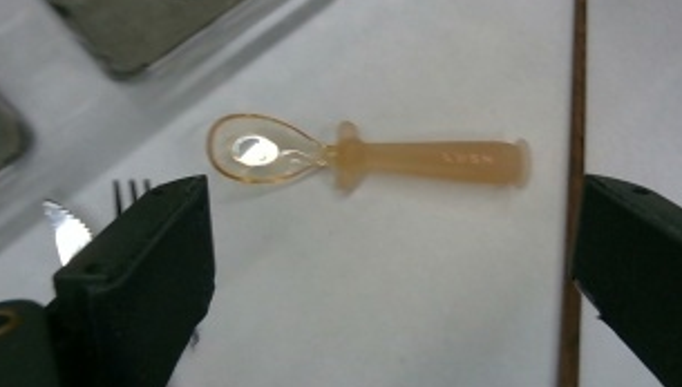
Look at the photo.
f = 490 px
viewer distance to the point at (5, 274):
0.180 metres.
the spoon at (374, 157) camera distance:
0.195 metres.
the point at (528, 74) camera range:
0.222 metres.
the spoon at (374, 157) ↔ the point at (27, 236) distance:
0.134 metres.
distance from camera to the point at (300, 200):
0.198 metres.
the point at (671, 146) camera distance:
0.224 metres.
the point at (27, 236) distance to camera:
0.183 metres.
